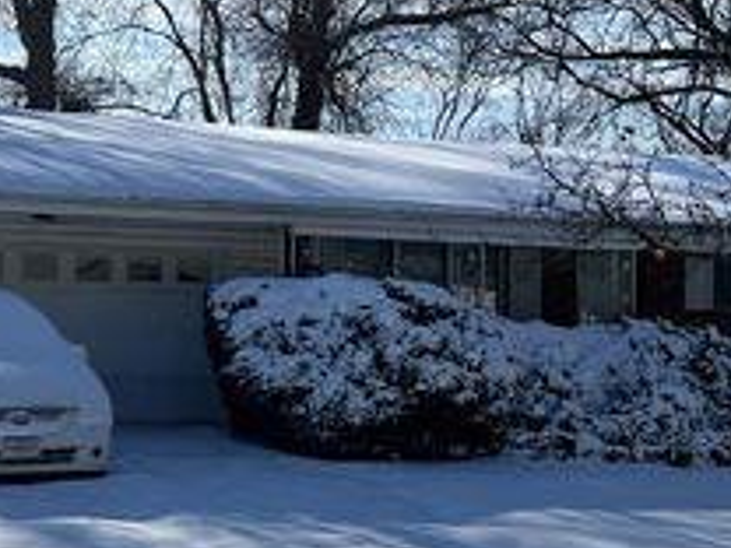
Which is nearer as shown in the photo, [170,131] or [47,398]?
[47,398]

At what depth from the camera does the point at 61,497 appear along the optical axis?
543 inches

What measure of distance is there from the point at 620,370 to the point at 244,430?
378 centimetres

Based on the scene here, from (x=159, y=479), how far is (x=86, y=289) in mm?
5308

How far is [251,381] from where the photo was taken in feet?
56.9

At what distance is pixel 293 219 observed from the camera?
786 inches

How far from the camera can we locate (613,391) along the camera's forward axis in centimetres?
1846

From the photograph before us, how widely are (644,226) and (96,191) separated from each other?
20.2ft

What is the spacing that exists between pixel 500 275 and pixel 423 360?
4.75 meters

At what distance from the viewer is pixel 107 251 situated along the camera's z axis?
65.8 ft

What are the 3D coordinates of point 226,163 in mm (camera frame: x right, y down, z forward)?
(-1607, -1276, 21634)

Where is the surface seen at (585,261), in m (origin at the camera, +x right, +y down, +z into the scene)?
(2.57, -0.14, 22.03)

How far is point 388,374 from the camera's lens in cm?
1702

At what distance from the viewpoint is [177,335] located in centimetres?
2030

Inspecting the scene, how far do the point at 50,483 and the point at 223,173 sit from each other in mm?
6858

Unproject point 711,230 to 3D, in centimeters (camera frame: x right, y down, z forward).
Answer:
(278, -35, 1514)

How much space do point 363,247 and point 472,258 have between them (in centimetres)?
131

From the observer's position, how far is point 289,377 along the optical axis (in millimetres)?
17117

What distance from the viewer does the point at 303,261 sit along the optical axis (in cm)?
2058
